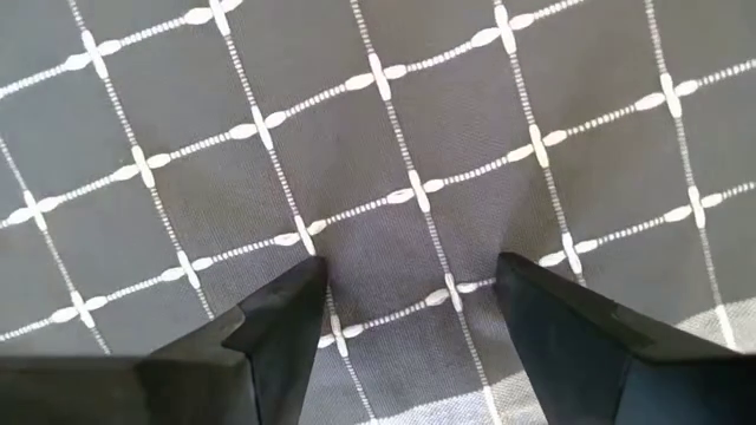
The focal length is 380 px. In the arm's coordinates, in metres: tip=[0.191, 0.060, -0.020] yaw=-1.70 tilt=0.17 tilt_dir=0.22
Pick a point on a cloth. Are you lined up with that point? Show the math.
Cloth: at (403, 136)
Going straight down, the gripper lands at: (412, 278)
Gap right in the picture ≈ -0.003 m
Gap up in the picture ≈ 0.040 m
Picture right, in the arm's axes = (cos(yaw), sin(yaw)) = (cos(-1.70), sin(-1.70)) = (-0.129, -0.992)
Picture up, in the arm's axes = (-sin(yaw), cos(yaw)) = (0.992, -0.129)
Move = gap right × picture right + gap up × picture up = -0.003 × (-0.129, -0.992) + 0.040 × (0.992, -0.129) = (0.040, -0.002) m
Goal = tip + move = (0.191, 0.060) + (0.040, -0.002) = (0.231, 0.058) m
Distance to move = √(0.040² + (-0.002)²) = 0.040 m
Lined up (within 0.02 m)? 0.040 ≥ 0.02, so no
